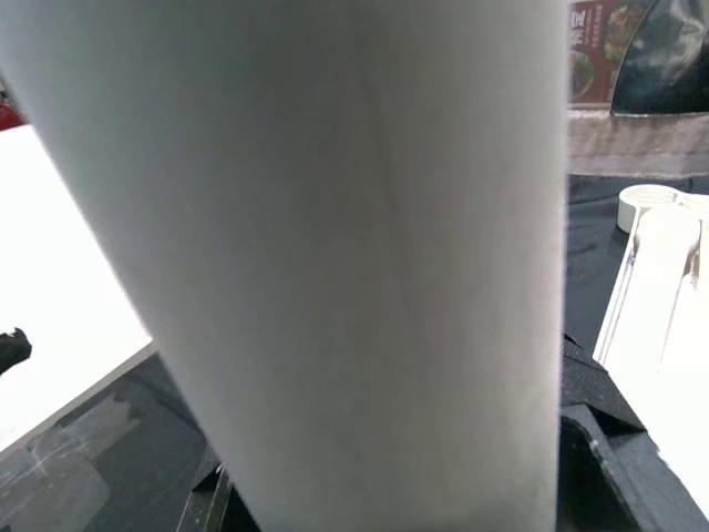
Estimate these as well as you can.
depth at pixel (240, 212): 4.1 centimetres
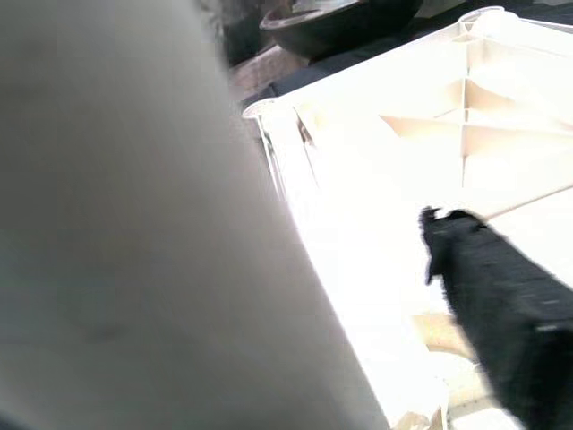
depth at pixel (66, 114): 5.1 centimetres
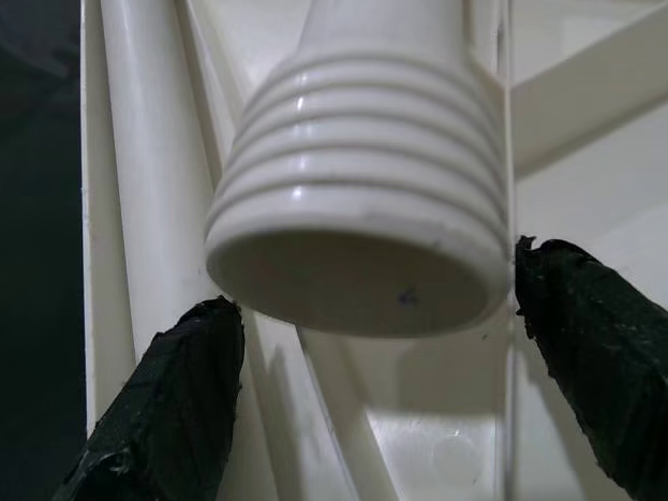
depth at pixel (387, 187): 6.1 centimetres
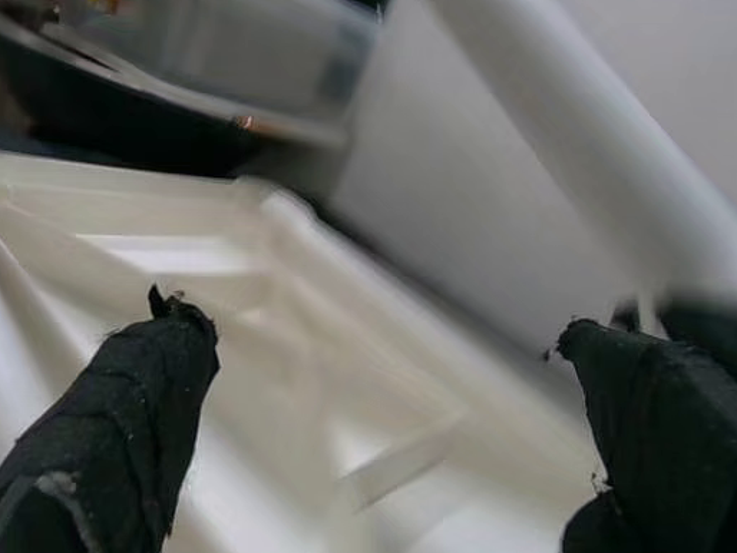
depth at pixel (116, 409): 6.8 centimetres
